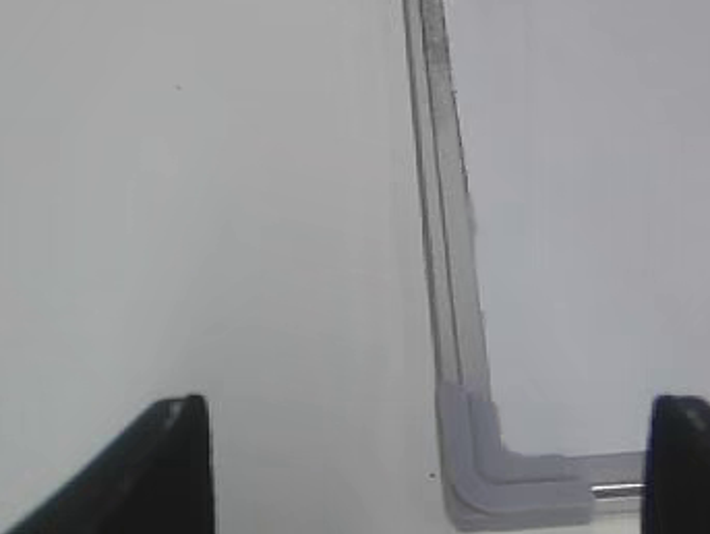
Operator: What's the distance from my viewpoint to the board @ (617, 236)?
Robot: Approx. 40.5 cm
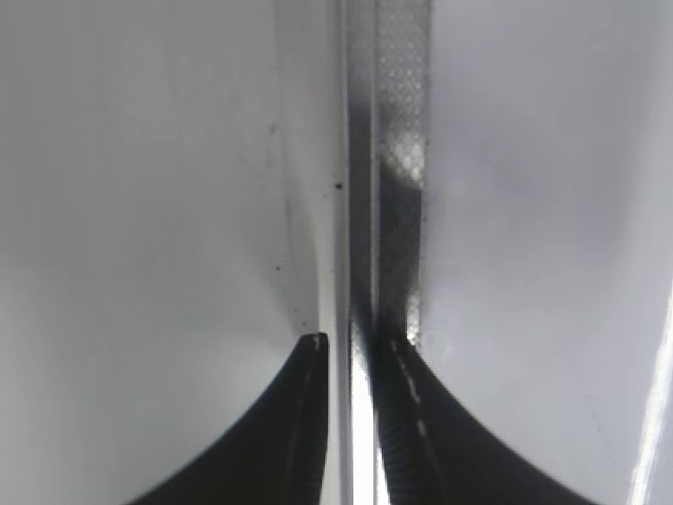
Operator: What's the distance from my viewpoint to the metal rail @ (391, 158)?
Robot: Approx. 10.9 cm
